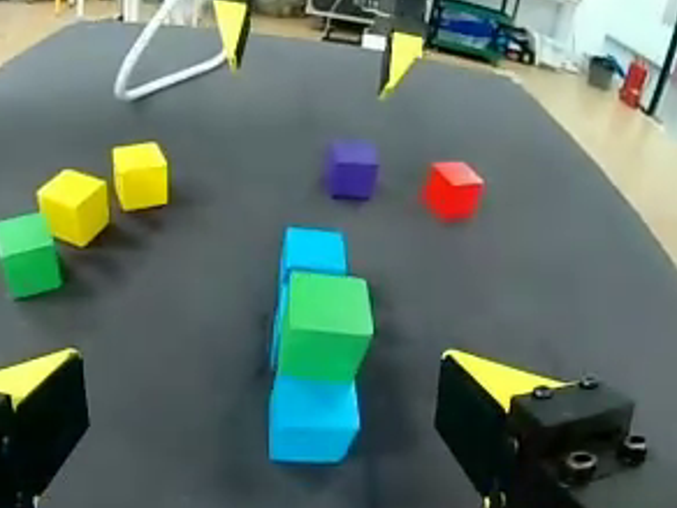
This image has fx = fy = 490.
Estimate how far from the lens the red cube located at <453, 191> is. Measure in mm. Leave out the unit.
326
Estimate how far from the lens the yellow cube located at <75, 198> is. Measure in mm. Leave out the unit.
257
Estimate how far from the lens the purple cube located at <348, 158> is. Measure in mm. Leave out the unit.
334
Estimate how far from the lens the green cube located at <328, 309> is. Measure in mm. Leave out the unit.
171
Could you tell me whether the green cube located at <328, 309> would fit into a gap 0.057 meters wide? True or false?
True.
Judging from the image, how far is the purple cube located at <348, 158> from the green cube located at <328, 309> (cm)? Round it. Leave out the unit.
18
